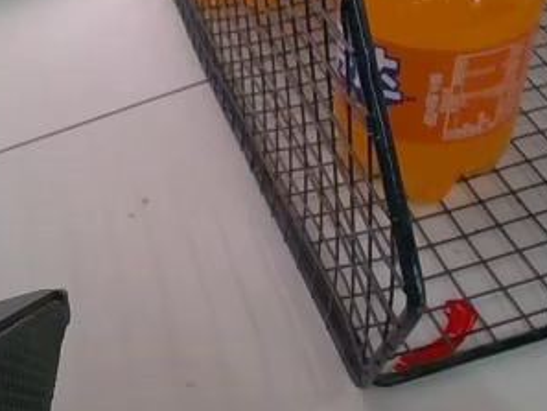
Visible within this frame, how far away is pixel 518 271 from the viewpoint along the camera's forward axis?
24.3 centimetres

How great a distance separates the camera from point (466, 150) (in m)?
0.241

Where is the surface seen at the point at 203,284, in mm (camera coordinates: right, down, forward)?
(-23, 26, 241)

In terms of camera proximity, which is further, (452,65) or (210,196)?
(210,196)

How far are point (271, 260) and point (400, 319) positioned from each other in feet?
0.319

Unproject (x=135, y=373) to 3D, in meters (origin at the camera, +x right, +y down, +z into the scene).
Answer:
(-0.042, 0.052, 0.220)

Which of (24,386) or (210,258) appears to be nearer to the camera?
(24,386)

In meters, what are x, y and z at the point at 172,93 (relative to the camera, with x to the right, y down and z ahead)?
(-0.043, -0.047, 0.310)

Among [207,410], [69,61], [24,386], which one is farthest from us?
[69,61]

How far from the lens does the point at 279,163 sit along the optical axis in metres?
0.270

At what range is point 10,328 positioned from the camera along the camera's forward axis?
8.4 cm

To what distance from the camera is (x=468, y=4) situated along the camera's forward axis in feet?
0.679

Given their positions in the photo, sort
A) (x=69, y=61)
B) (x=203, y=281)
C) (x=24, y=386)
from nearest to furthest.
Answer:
1. (x=24, y=386)
2. (x=203, y=281)
3. (x=69, y=61)

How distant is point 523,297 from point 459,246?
2.8cm

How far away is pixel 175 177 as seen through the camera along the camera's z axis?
276mm

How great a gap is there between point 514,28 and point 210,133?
125 mm

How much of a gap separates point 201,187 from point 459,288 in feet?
0.326

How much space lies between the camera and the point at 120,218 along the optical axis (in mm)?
263

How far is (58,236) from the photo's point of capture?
0.258 metres

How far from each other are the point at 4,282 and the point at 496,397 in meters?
0.163

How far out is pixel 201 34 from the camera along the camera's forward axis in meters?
0.316

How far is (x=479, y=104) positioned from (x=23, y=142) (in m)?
0.176

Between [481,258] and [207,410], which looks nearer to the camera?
[207,410]
